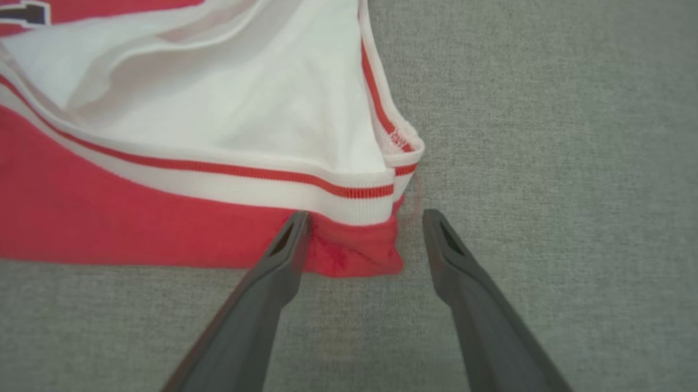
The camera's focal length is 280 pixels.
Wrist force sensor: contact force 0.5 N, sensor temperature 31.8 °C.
> The garment near 102,218 closer than 3 in to the lens? Yes or no?
No
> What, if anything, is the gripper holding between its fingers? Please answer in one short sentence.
The gripper is not holding anything, as its fingers are open around the corner of a red and white garment.
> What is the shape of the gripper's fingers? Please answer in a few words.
Long and narrow
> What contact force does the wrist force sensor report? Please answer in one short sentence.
The wrist force sensor reports a contact force of 0.5 N.
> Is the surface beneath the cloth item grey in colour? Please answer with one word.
Yes
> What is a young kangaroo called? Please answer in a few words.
A joey
